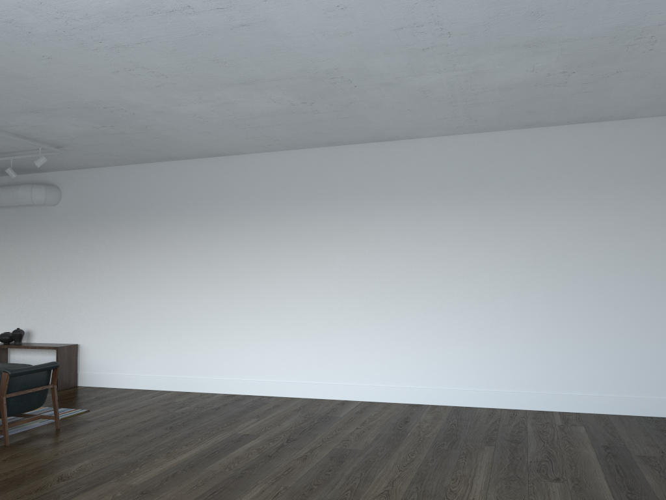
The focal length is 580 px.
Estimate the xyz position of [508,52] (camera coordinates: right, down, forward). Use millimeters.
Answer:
(1350, -1521, 4444)

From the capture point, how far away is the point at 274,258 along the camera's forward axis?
300 inches

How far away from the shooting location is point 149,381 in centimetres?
812

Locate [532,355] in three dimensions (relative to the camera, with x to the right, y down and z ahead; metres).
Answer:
(2.27, 1.19, 6.56)

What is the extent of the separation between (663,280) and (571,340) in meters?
1.14

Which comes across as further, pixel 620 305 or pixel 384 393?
pixel 384 393

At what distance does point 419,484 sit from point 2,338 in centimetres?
710

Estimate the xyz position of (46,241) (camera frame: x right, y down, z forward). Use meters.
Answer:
(-4.39, -0.12, 8.83)

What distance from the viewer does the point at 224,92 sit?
529cm

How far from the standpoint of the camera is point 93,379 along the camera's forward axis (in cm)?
841

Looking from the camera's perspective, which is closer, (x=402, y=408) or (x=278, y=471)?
(x=278, y=471)

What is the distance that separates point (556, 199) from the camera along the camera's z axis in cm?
656

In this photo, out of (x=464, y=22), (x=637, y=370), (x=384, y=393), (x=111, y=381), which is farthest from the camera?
(x=111, y=381)

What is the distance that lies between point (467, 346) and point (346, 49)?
389 centimetres

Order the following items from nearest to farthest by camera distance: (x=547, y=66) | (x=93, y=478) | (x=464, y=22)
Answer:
(x=464, y=22), (x=93, y=478), (x=547, y=66)

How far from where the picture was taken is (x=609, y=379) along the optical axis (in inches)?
248

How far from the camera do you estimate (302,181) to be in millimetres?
7546

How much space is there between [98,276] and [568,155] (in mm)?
6588

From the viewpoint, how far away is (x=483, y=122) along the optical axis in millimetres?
6424

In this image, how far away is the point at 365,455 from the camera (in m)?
4.92

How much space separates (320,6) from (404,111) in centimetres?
242

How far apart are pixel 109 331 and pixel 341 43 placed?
19.5ft

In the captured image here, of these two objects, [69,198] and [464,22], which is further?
[69,198]
